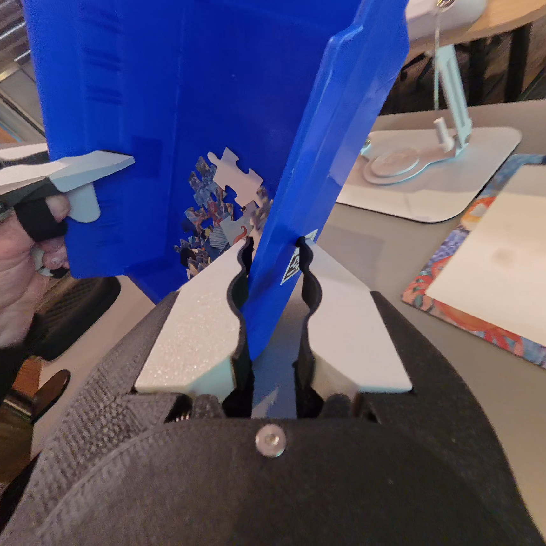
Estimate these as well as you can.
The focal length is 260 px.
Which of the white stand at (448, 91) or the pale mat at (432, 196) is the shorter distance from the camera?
The white stand.
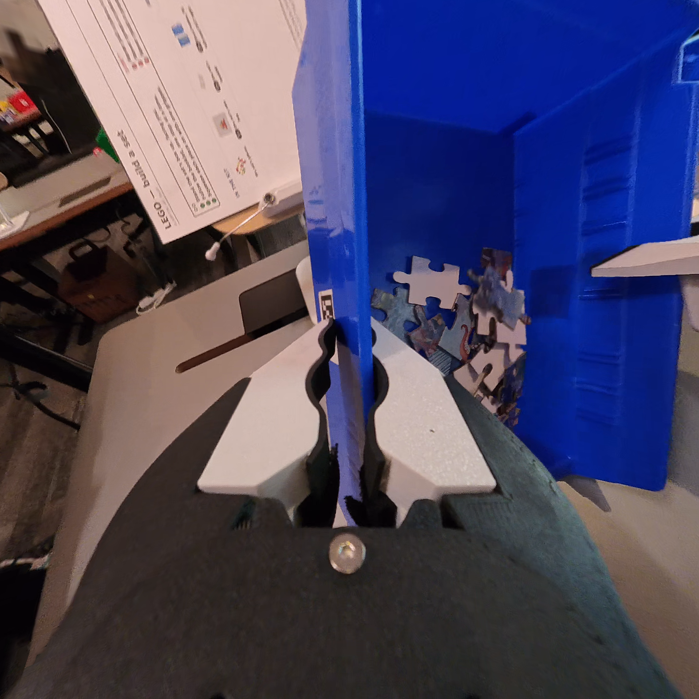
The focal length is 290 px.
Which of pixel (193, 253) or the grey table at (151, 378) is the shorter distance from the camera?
The grey table at (151, 378).
